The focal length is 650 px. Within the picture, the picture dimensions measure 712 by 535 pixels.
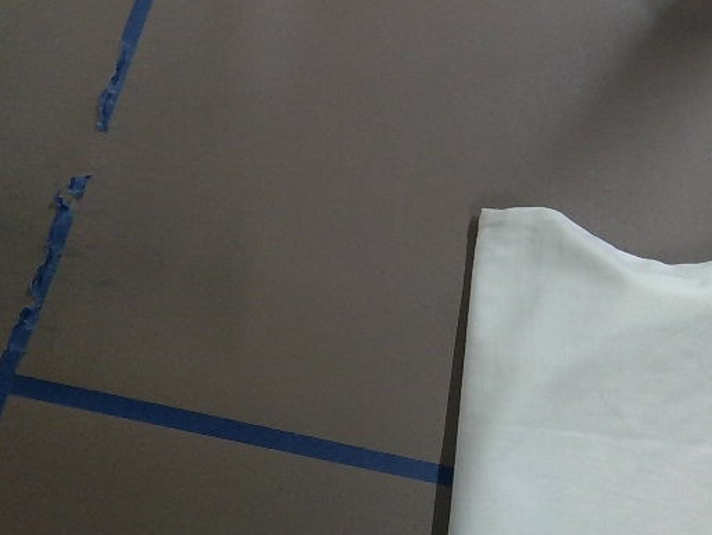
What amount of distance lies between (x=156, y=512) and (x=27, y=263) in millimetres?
142

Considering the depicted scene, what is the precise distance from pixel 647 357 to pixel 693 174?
0.133 meters

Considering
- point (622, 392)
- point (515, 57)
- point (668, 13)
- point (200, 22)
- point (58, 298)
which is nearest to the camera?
point (58, 298)

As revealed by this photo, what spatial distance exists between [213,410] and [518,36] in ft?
1.013

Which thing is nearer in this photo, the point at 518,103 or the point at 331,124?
the point at 331,124

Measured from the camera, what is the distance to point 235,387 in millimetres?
328

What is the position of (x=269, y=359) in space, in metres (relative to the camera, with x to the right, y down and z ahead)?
(-0.045, 0.048, 0.336)

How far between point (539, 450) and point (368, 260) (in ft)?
0.455

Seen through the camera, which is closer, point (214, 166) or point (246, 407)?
point (246, 407)

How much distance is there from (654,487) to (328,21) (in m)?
0.335

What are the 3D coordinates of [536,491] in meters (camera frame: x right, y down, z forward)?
(0.095, 0.118, 0.337)

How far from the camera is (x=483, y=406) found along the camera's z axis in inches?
13.67

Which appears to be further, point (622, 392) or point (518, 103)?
point (518, 103)

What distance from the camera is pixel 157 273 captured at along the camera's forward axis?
340 millimetres

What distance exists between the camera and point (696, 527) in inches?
13.62

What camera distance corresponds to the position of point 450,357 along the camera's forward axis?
0.354 m

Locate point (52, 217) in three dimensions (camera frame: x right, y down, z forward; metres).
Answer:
(-0.160, -0.026, 0.341)

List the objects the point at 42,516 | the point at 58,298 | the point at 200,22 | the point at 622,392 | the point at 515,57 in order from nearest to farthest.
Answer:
the point at 42,516, the point at 58,298, the point at 622,392, the point at 200,22, the point at 515,57

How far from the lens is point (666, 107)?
437 mm

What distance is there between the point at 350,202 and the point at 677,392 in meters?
0.219

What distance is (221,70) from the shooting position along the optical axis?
38.7 cm

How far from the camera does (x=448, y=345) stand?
35.6 centimetres

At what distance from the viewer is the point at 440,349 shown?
0.354 m
